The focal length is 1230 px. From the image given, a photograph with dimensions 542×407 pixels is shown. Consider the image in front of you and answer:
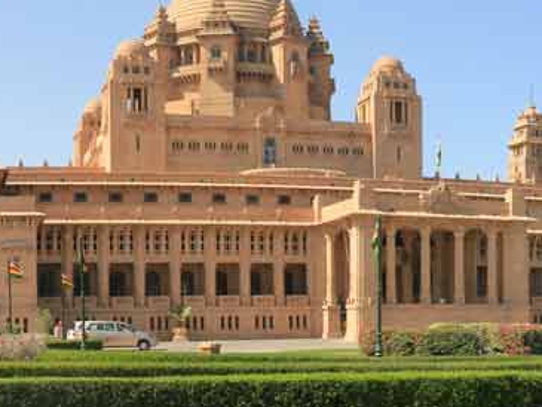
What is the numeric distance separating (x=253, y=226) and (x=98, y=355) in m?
37.1

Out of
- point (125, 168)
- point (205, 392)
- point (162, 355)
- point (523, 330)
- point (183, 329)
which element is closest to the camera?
point (205, 392)

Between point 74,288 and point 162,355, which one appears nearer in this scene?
point 162,355

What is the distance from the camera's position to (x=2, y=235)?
61131 millimetres

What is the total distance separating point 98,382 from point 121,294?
47688 mm

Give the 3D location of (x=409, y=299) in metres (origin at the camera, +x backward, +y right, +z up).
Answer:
(-69.89, 7.72, -5.38)

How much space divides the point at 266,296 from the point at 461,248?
35.6 ft

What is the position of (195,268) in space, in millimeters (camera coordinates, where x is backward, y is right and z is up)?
(-71240, -4398, -3755)

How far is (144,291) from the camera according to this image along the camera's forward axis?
227 ft

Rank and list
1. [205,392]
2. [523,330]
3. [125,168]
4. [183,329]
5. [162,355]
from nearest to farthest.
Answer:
[205,392] < [162,355] < [523,330] < [183,329] < [125,168]

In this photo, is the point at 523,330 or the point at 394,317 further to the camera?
the point at 394,317

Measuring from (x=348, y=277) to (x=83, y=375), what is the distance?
42248mm

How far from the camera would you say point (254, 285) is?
7424 centimetres

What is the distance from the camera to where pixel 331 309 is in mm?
66511

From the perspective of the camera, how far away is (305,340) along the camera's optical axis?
63.4 m

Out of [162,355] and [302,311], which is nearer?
[162,355]

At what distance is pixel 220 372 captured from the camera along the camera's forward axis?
27.5 meters

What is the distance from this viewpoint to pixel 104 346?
166 ft

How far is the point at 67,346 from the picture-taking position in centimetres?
4425

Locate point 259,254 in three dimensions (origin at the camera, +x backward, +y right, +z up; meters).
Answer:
(-68.78, -0.67, -2.86)

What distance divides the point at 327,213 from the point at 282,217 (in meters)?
3.03

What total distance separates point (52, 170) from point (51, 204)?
15.2 ft

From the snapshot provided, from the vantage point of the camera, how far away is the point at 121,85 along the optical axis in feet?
259
